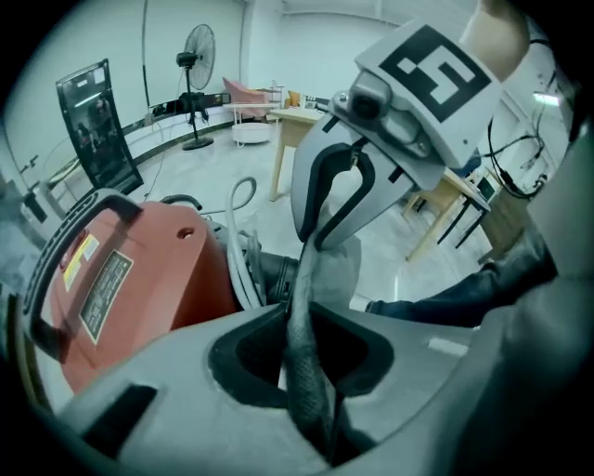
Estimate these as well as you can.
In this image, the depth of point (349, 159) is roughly 4.8 inches.
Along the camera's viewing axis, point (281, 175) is 39.5 inches out.
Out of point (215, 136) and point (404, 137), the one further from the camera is point (215, 136).
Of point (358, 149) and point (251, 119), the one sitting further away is point (251, 119).
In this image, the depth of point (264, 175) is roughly 38.9 inches.
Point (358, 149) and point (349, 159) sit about 0.7 inches from each other.
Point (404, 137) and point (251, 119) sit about 124.5 inches from each other.
